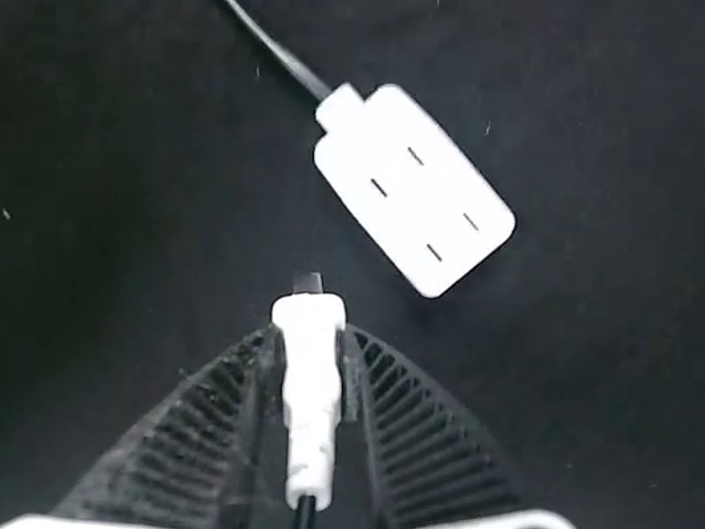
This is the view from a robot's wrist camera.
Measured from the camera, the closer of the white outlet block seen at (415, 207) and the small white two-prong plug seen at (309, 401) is the small white two-prong plug.
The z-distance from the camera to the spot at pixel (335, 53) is 16 cm.
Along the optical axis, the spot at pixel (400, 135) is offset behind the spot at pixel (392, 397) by 4 cm.
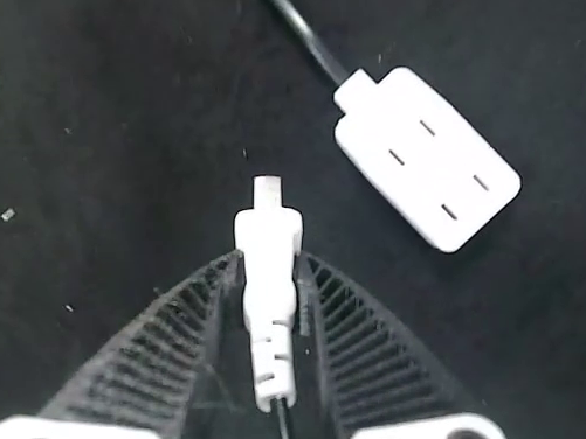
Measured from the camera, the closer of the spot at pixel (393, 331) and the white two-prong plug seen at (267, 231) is the spot at pixel (393, 331).
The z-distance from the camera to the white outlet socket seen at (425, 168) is 14 cm.
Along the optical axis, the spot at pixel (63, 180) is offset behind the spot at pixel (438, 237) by 3 cm.
